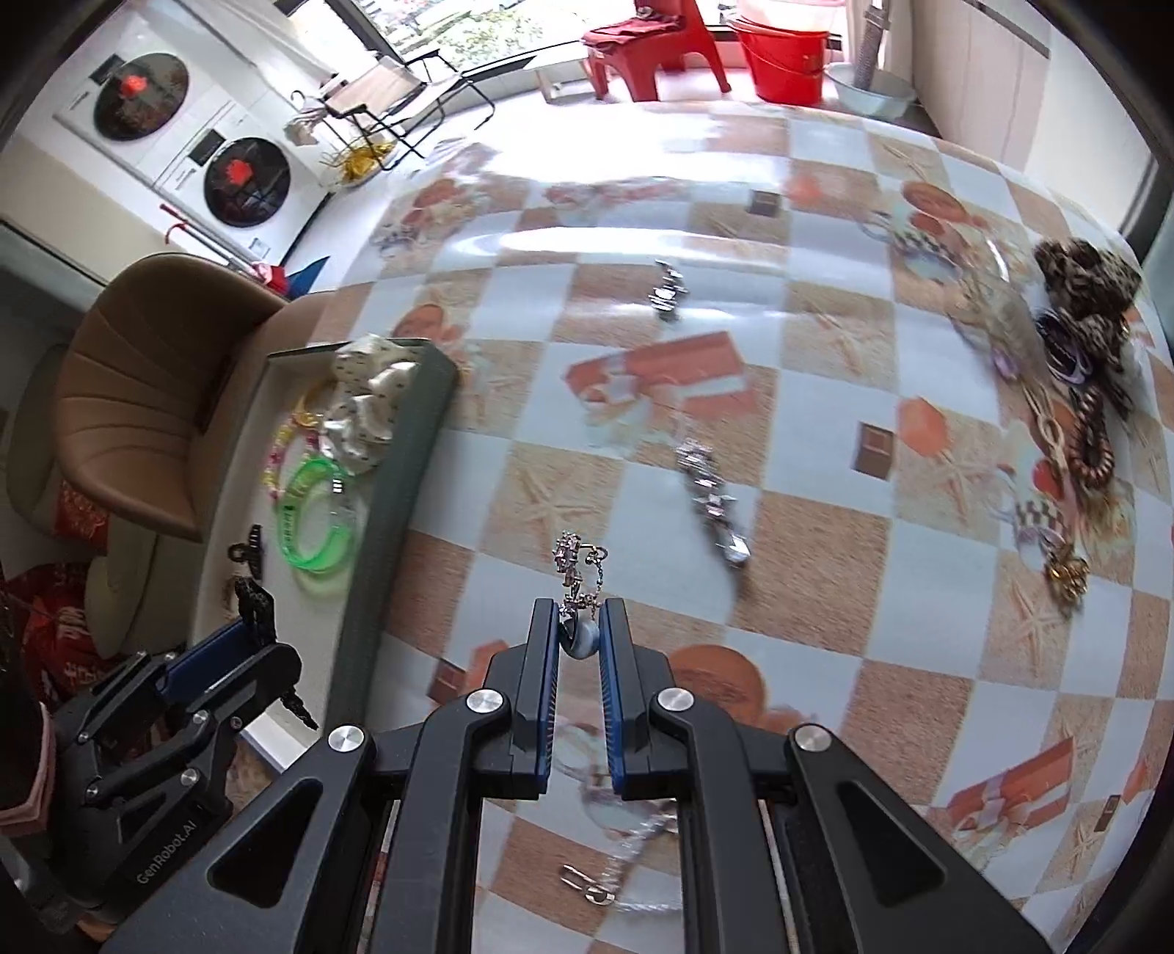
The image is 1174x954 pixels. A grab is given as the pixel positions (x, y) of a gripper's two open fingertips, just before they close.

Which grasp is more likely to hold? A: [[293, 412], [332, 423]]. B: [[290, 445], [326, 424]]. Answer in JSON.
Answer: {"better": "A", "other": "slips"}

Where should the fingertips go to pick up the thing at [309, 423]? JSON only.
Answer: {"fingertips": [[291, 443], [326, 393]]}

